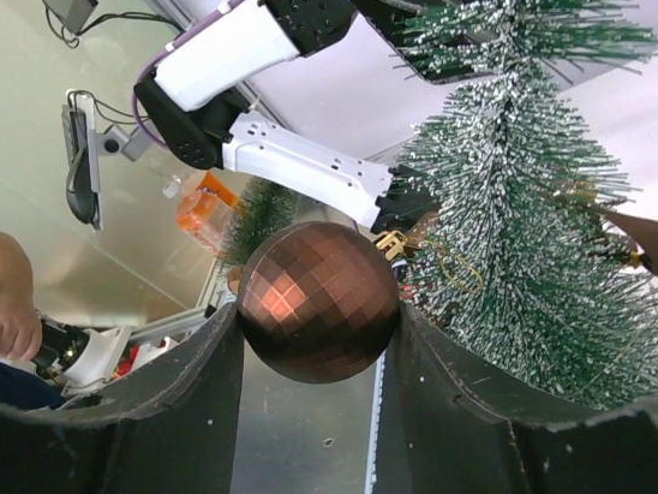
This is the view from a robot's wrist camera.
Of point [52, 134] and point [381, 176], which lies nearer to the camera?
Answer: Point [381, 176].
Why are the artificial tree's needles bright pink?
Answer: The tree's needles aren't pink; they are green with white, frosted-looking tips.
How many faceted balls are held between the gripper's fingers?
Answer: There is one faceted ball between the gripper's fingers.
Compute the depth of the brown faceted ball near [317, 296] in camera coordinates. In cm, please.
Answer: About 12.6 cm.
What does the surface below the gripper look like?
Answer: A smooth grey tabletop
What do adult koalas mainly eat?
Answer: Adult koalas mainly eat eucalyptus leaves.
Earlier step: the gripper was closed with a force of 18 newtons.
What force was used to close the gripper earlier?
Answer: The gripper was closed with a force of 18 newtons.
